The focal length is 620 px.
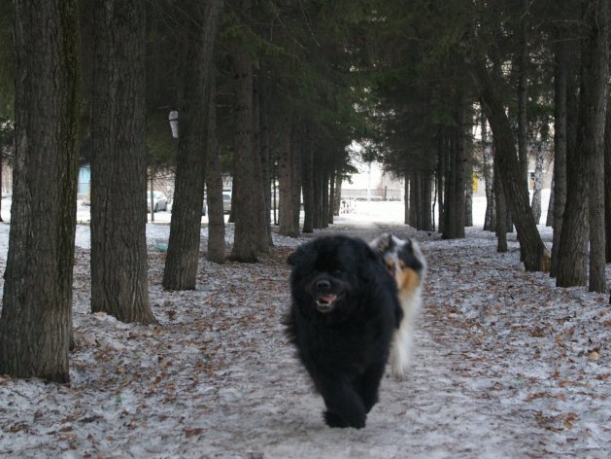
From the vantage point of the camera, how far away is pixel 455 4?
38.3 ft

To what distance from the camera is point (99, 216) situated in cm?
832

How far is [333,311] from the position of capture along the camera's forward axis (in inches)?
175

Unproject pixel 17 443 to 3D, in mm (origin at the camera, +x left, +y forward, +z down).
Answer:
(2102, 4522, 1566)

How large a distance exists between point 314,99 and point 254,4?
13.3 ft

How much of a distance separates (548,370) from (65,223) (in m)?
5.12

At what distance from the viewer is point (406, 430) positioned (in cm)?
477

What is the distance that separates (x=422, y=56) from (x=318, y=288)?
12.4m

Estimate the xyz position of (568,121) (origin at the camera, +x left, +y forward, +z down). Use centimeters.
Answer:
(-577, 1355, -237)

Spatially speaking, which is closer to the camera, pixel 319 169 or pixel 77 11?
pixel 77 11

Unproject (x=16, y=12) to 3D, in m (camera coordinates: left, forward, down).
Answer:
(2.59, 5.51, -1.94)

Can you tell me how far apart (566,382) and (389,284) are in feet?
7.60

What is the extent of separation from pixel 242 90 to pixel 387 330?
12317 mm

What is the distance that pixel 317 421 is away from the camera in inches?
196

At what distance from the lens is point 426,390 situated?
5881 millimetres

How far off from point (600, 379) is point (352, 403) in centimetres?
299

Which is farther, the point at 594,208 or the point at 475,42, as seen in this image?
the point at 475,42

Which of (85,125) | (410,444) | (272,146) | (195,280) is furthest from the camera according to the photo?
(272,146)

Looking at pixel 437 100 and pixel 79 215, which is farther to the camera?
pixel 79 215

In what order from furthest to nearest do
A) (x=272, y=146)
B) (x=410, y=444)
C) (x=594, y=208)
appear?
(x=272, y=146) → (x=594, y=208) → (x=410, y=444)

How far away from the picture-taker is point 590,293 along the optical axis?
10251 mm

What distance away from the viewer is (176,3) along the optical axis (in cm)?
1075

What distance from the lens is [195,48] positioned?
1164 centimetres
